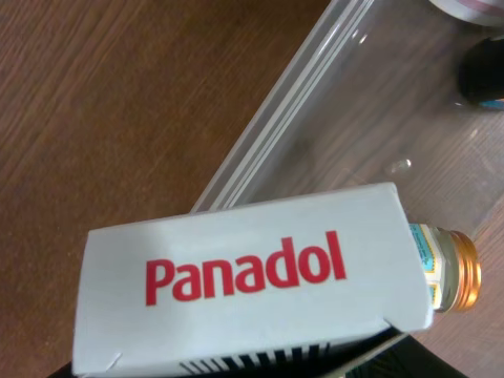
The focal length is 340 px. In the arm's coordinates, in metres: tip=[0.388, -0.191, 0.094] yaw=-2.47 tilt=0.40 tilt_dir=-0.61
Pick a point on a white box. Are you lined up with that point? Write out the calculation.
White box: pixel (163, 330)
Where the gripper would land: (254, 310)
Offset right in the picture ≈ -0.012 m
Offset up in the picture ≈ 0.011 m, after correcting for the viewing angle (in raw pixels, the point is below the landing spot)
Picture right, in the arm's axes = (cos(yaw), sin(yaw)) = (cos(-2.47), sin(-2.47)) = (-0.783, -0.622)
Picture up, in the arm's axes = (-sin(yaw), cos(yaw)) = (0.622, -0.783)
Move = offset right * picture right + offset up * picture up = -0.012 * (-0.783, -0.622) + 0.011 * (0.622, -0.783) = (0.016, -0.001) m
New position = tip + move = (0.388, -0.191) + (0.016, -0.001) = (0.404, -0.192) m
Length of the move = sqrt(0.016^2 + (-0.001)^2) = 0.016 m
Lined up (within 0.02 m)? 0.016 < 0.02, so yes
